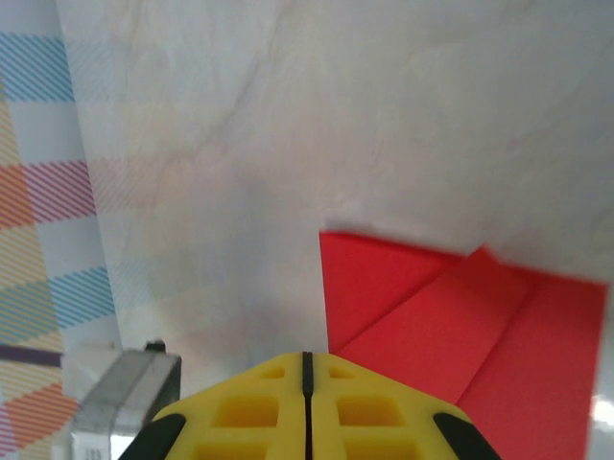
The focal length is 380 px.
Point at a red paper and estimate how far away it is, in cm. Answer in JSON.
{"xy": [525, 398], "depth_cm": 10.3}
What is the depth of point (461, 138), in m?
0.104
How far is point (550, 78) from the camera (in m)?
0.085
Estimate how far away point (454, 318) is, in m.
0.116
